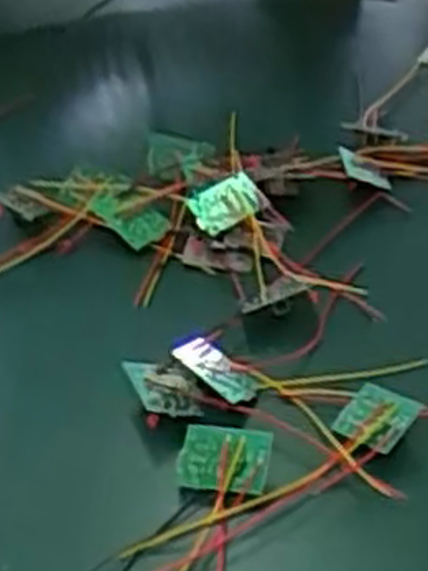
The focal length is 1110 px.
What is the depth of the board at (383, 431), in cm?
45.2
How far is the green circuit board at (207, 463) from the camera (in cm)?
43.5
